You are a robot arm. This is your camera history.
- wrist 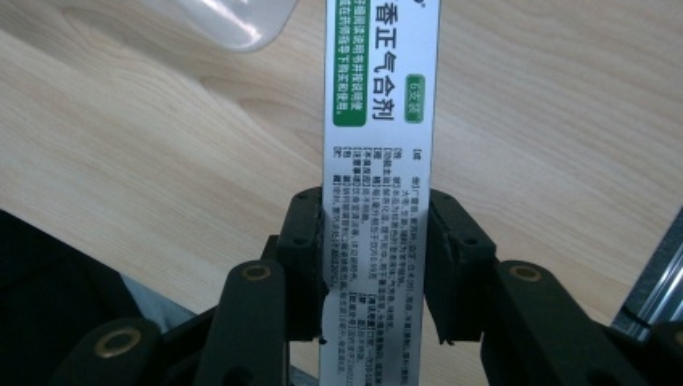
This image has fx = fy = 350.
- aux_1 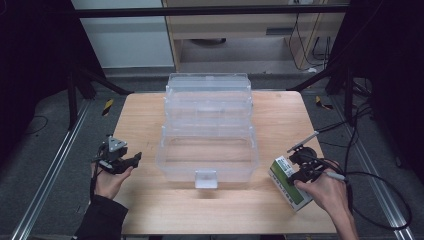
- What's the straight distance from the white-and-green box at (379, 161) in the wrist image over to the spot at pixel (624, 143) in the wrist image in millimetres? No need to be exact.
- Just about 202 mm.
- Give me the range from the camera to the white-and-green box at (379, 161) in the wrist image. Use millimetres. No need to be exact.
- 92 mm from the camera.
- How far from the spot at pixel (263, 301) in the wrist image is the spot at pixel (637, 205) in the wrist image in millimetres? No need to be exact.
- Roughly 247 mm in a straight line.
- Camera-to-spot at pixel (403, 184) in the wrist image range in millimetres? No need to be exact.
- The depth is 92 mm.
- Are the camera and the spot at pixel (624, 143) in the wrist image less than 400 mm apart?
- yes
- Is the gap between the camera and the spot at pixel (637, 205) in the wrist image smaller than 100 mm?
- no
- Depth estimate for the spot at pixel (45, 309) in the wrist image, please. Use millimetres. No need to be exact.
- About 277 mm.
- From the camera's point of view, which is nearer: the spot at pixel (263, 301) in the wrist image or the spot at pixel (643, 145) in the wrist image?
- The spot at pixel (263, 301) in the wrist image, by the look of it.
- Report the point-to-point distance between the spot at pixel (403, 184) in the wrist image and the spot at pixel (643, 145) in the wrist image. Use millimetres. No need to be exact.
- 207 mm or so.
